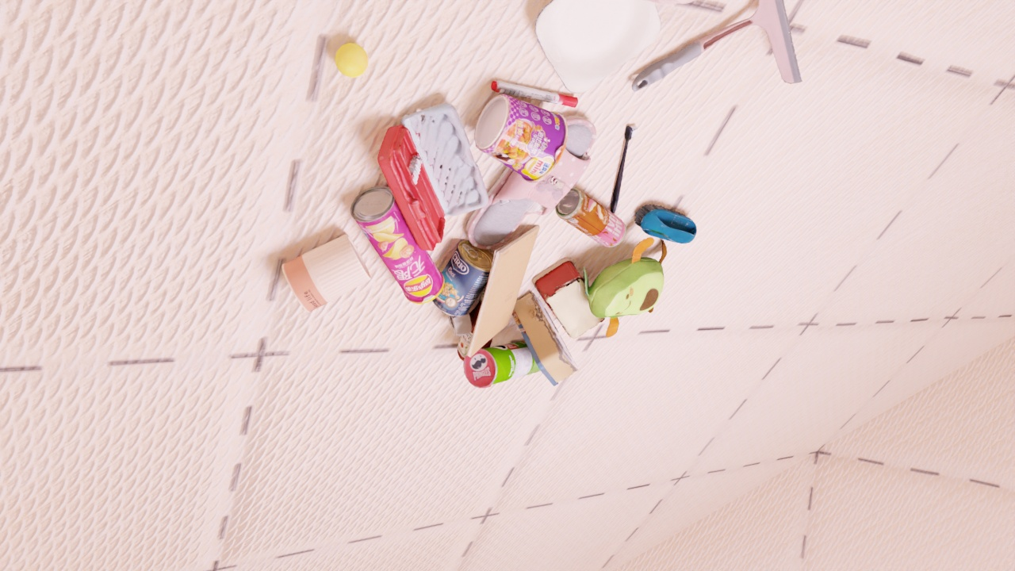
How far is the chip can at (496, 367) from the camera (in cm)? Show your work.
Edge pixels: (464, 374), (531, 353)
Actual size across the line of sight ≈ 13.4 cm
Size in pixels = √((531 - 464)² + (374 - 353)²) = 70 px
Focal length ≈ 730 px
Depth = focal length · actual size / size in pixels = 730 · 13.4 / 70 = 139.7 cm
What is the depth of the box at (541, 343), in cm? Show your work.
Edge pixels: (519, 296), (564, 380)
Actual size across the line of sight ≈ 17.5 cm
Size in pixels = √((564 - 519)² + (380 - 296)²) = 95 px
Depth = focal length · actual size / size in pixels = 730 · 17.5 / 95 = 134.5 cm
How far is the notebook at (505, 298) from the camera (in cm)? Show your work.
Edge pixels: (520, 228), (482, 346)
Actual size across the line of sight ≈ 21.3 cm
Size in pixels = √((520 - 482)² + (346 - 228)²) = 124 px
Depth = focal length · actual size / size in pixels = 730 · 21.3 / 124 = 125.4 cm
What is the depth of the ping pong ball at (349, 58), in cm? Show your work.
Edge pixels: (351, 41), (351, 78)
Actual size across the line of sight ≈ 4.4 cm
Size in pixels = 78 - 41 = 37 px
Depth = focal length · actual size / size in pixels = 730 · 4.4 / 37 = 86.8 cm
